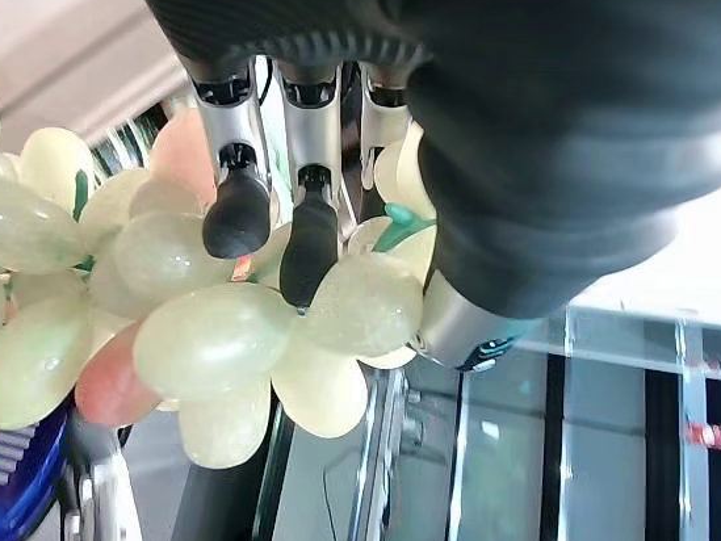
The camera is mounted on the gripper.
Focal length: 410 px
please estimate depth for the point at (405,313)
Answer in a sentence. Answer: From where the picture was taken, the point at (405,313) is about 94 millimeters away.
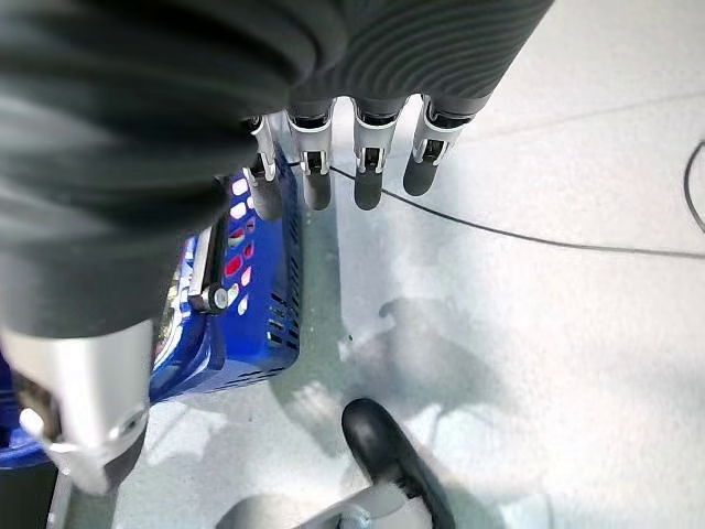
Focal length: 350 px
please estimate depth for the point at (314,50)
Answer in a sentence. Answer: From where the picture was taken, the point at (314,50) is about 64 millimeters away.
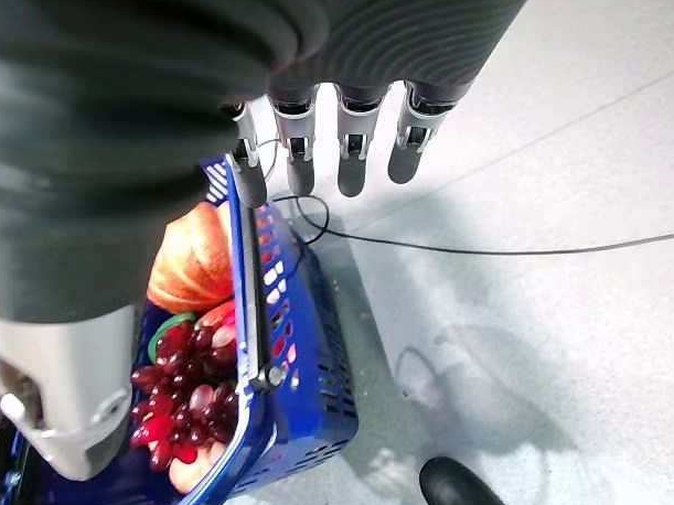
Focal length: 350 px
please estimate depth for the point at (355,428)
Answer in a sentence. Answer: From where the picture was taken, the point at (355,428) is about 478 millimeters away.
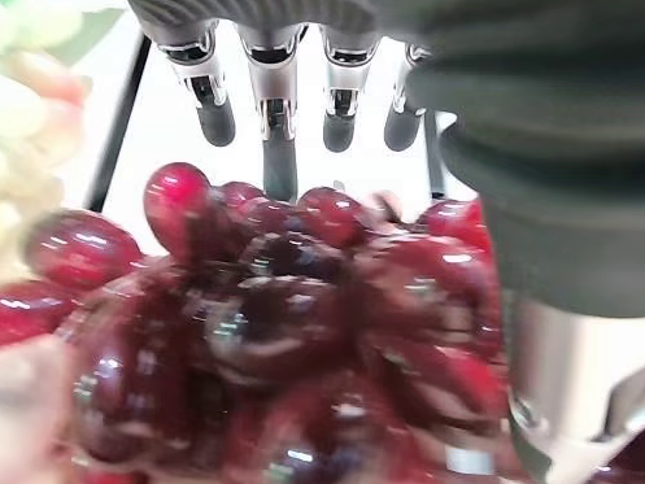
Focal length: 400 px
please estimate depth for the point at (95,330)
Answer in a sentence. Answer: From where the picture was taken, the point at (95,330) is about 96 millimeters away.
